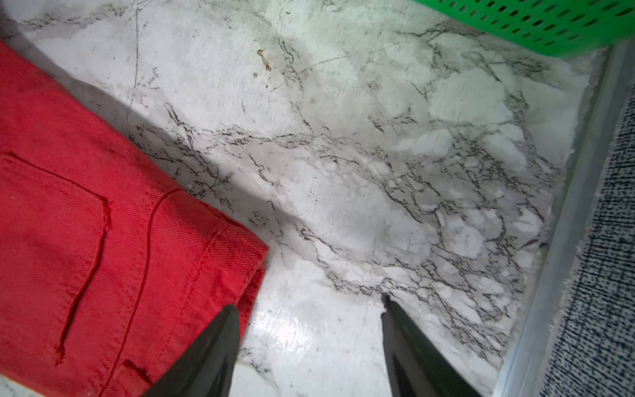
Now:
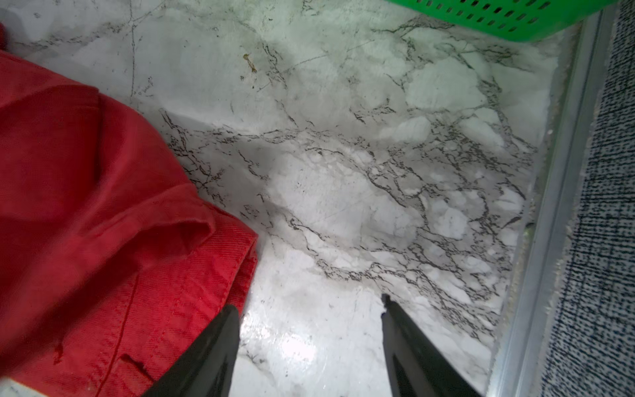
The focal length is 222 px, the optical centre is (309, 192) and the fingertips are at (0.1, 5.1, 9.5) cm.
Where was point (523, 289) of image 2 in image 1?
[532, 309]
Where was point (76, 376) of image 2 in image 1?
[76, 380]
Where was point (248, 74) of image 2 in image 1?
[261, 71]
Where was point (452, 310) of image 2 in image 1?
[461, 329]
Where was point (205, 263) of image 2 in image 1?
[213, 276]
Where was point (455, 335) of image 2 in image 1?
[463, 354]
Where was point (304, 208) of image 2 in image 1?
[316, 218]
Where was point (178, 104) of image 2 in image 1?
[185, 100]
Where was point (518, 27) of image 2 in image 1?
[554, 42]
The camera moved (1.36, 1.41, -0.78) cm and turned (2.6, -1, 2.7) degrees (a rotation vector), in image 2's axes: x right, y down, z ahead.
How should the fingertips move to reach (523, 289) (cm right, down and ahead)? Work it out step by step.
Same point in image 1: (532, 309)
Lens distortion: small
With the camera's turn undone = (532, 309) rotated by (-2.6, 1, -2.7) degrees = (551, 313)
Shift in x = 551 - 523 = 28 px
Pixels from centre = 551 - 309 = 242 px
Depth = (focal length · move right - pixels from centre · move ahead) / shift = (222 · 1.36 - 242 · (-0.78)) / 28 = (301.92 - (-188.76)) / 28 = 490.68 / 28 = 17.5 cm
Right of the camera ≈ 16.9 cm
Down from the camera ≈ 7.1 cm
From the fingertips = (right, down, depth) - fingertips = (16.9, 7.1, 17.5) - (0.1, 5.1, 9.5) = (16.8, 2.0, 8.0) cm
If I closed now, would that point be between the fingertips? no
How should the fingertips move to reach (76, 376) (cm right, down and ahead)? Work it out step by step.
Same point in image 1: (76, 380)
Lens distortion: small
With the camera's turn undone = (76, 380) rotated by (-2.6, 1, -2.7) degrees = (84, 405)
Shift in y = 405 - 376 = 29 px
Pixels from centre = 405 - 192 = 213 px
Depth = (focal length · move down - pixels from centre · move ahead) / shift = (222 · 1.41 - 213 · (-0.78)) / 29 = (313.02 - (-166.14)) / 29 = 479.16 / 29 = 16.5 cm
Right of the camera ≈ -17.3 cm
Down from the camera ≈ 12.8 cm
From the fingertips = (right, down, depth) - fingertips = (-17.3, 12.8, 16.5) - (0.1, 5.1, 9.5) = (-17.4, 7.7, 7.0) cm
If I closed now, would that point be between the fingertips? no
